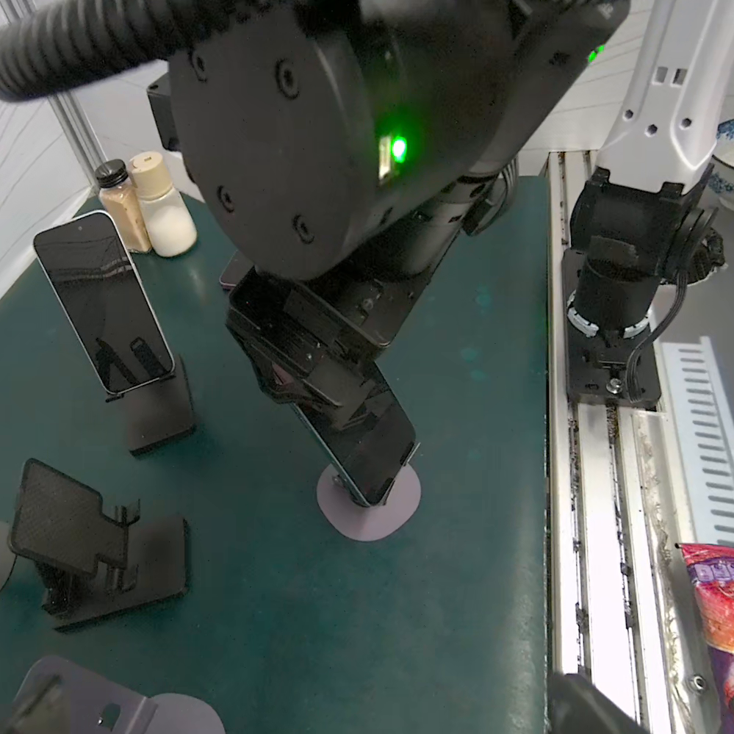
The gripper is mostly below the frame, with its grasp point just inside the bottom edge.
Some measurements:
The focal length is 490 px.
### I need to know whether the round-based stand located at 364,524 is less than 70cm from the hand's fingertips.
Yes

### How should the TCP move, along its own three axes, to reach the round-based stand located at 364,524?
Go 4.9cm right, 16.1cm down and 26.1cm forward.

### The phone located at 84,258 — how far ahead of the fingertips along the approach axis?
Looks like 37.9cm.

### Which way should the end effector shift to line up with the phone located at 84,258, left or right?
Hmm, left.

